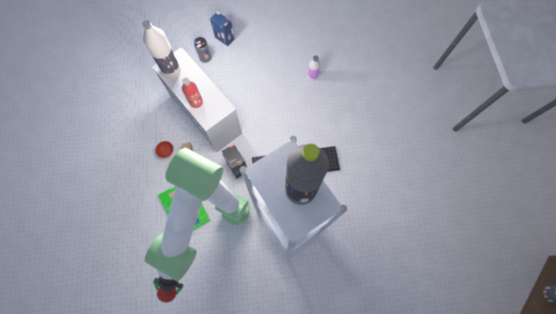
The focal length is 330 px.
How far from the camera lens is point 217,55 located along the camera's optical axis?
1900 millimetres

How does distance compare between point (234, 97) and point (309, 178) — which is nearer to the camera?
point (309, 178)

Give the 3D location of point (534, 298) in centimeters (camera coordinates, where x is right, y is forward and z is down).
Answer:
(114.5, 147.6, 63.6)

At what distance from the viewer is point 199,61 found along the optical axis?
6.197 feet

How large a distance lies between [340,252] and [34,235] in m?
1.45

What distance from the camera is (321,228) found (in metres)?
1.29

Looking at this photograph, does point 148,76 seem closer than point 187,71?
No

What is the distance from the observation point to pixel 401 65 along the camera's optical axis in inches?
73.80

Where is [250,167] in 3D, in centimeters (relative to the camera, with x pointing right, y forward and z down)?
(-7.7, 93.5, 2.9)

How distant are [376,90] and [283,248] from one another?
3.228 ft

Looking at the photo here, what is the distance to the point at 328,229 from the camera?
5.193 feet

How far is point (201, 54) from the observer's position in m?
1.81

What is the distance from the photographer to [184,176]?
842 millimetres

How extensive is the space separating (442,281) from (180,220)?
4.076 ft

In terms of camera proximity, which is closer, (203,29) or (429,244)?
(429,244)

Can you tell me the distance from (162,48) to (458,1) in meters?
1.78

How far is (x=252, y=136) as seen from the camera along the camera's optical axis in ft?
5.71

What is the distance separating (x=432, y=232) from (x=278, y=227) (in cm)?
87.8

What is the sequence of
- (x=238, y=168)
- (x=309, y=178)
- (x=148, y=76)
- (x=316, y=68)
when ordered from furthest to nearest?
(x=148, y=76) > (x=316, y=68) > (x=238, y=168) > (x=309, y=178)

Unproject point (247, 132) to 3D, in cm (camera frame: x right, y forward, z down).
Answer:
(-15.8, 174.7, -13.1)

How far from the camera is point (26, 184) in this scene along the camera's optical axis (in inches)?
65.38

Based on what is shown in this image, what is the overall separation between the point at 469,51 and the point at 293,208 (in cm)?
164.3

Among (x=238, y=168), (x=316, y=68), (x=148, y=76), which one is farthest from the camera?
(x=148, y=76)
